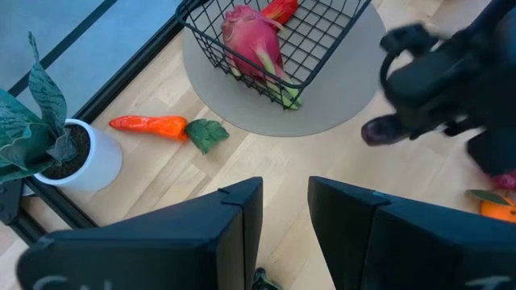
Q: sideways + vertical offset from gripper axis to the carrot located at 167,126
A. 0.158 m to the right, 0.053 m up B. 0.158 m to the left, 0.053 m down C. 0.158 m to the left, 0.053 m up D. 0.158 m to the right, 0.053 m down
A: B. 0.158 m to the left, 0.053 m down
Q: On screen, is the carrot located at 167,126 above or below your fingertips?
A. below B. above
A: B. above
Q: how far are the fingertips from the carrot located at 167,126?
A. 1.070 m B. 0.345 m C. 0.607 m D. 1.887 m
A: B. 0.345 m
